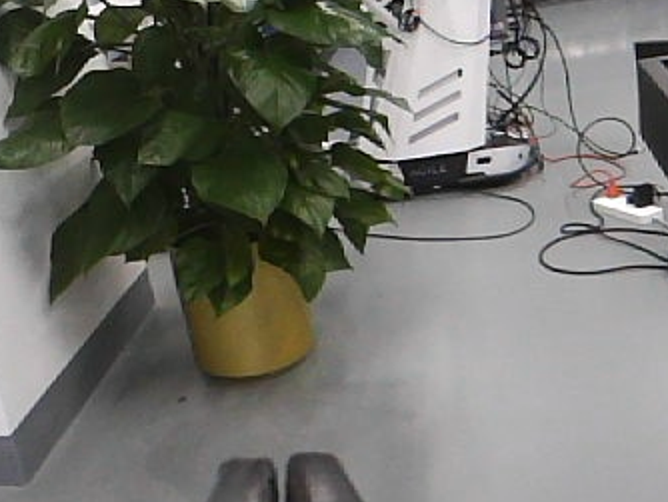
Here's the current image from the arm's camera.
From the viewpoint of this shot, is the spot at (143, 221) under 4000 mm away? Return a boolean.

True

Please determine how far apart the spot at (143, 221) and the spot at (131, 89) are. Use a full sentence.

In the real scene, the spot at (143, 221) and the spot at (131, 89) are separated by 26.7 cm, point to point.

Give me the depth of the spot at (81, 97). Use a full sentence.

The spot at (81, 97) is at a depth of 186.2 cm.

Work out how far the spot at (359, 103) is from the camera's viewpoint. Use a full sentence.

From the viewpoint of this photo, the spot at (359, 103) is 260.4 cm away.

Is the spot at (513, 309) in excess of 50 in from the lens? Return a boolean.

True

